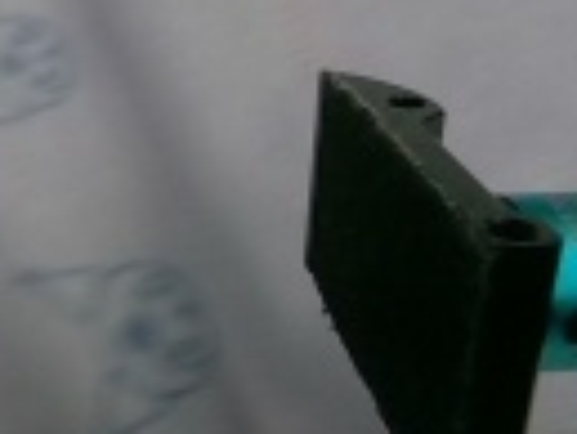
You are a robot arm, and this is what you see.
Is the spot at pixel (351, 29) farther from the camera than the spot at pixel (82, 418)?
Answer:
Yes
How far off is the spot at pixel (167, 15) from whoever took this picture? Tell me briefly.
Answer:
Somewhere near 170 millimeters.
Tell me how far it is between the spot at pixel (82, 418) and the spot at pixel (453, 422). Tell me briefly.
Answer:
72 millimeters or so.
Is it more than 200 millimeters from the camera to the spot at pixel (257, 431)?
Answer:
No
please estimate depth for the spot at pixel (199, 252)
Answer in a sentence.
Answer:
Its depth is about 152 millimeters.
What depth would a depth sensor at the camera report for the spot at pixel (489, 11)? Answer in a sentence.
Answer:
The camera is 176 millimeters from the spot at pixel (489, 11).
